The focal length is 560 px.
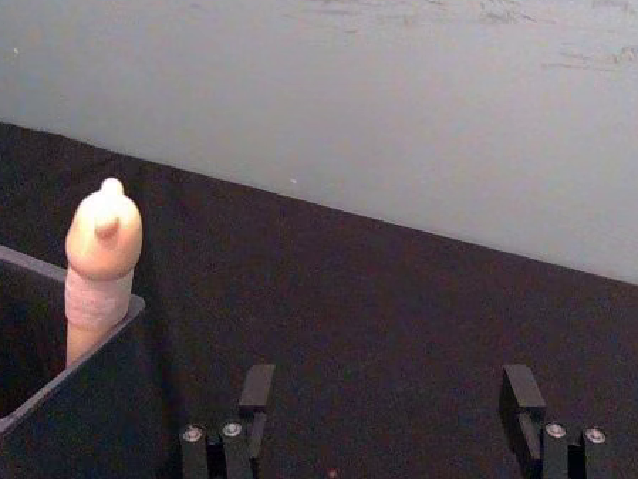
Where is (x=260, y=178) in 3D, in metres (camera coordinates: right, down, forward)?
(-0.049, -0.053, 0.484)

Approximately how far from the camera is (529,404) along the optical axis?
5.70 inches

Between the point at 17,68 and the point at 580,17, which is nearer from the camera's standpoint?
the point at 580,17

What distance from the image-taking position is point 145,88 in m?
0.486

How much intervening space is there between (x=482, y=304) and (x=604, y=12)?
0.193 meters

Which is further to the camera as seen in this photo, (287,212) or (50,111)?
(50,111)

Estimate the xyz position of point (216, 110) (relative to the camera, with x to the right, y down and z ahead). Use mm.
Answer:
(-84, -108, 466)

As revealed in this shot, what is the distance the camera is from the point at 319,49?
0.400 meters

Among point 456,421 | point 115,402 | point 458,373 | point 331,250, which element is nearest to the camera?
point 115,402

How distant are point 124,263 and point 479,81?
293 millimetres

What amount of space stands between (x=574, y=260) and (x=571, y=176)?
6.7 cm

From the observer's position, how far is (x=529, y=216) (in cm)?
39.7

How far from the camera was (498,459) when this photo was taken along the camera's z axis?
0.272m

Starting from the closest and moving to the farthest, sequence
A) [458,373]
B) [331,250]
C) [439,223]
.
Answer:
[458,373]
[331,250]
[439,223]

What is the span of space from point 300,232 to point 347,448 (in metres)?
0.179

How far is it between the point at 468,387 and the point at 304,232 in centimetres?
17.0

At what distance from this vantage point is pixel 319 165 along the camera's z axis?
45.2 centimetres

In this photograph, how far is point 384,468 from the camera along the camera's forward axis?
0.881 ft

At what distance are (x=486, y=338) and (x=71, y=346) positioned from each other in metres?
0.244

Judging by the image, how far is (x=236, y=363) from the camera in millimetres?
319

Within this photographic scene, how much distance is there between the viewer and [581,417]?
0.947 ft

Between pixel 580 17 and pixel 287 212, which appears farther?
pixel 287 212

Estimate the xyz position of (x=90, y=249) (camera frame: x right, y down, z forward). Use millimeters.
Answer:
(-53, 2, 135)
